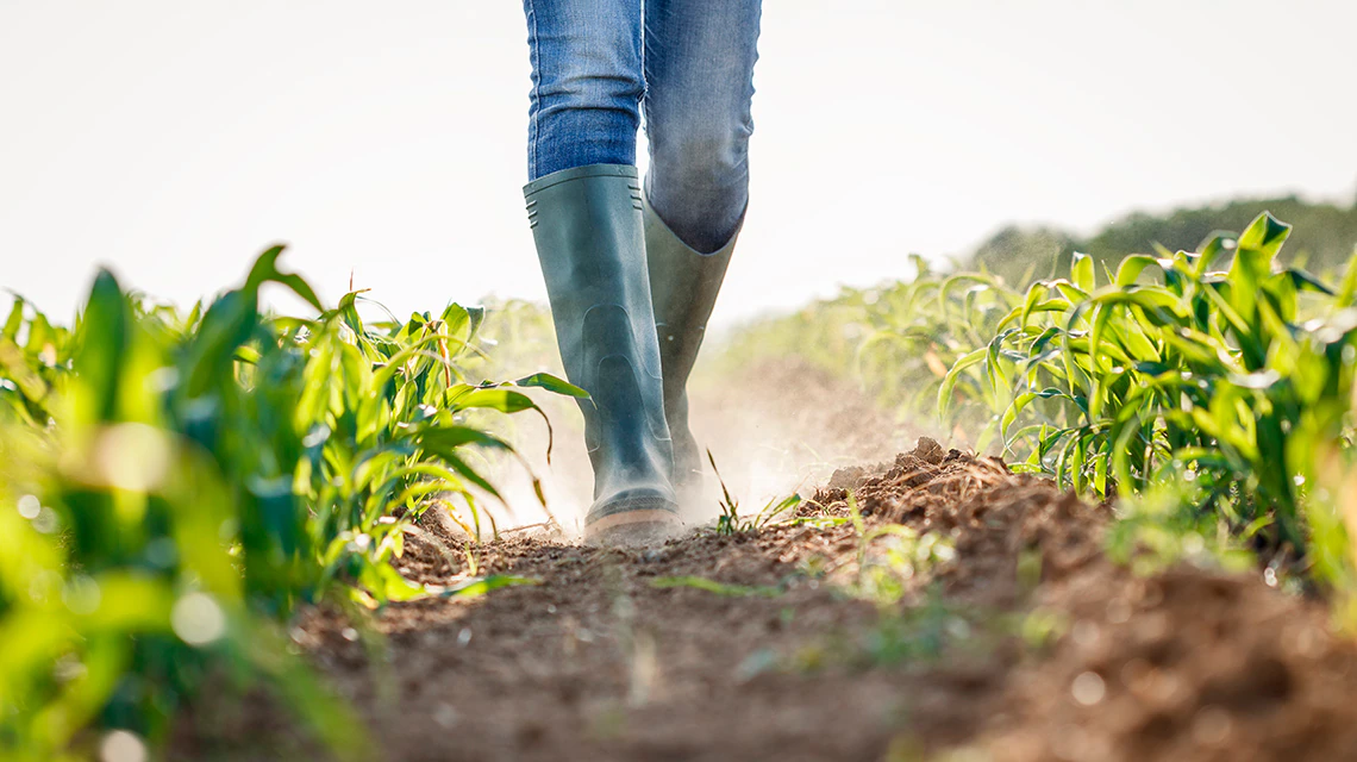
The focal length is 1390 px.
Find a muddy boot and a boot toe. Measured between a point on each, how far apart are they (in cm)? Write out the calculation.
Muddy boot: at (608, 341), depth ≈ 149.8 cm
Boot toe: at (632, 519), depth ≈ 139.8 cm
Difference across the image ≈ 18.5 cm
Depth difference = 149.8 − 139.8 = 10.0 cm
Distance = √(difference across the image² + depth difference²) = √(18.5² + 10.0²) = 21.0 cm
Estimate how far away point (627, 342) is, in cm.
150.3
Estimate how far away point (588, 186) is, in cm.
149.2
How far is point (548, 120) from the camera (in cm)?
150.8
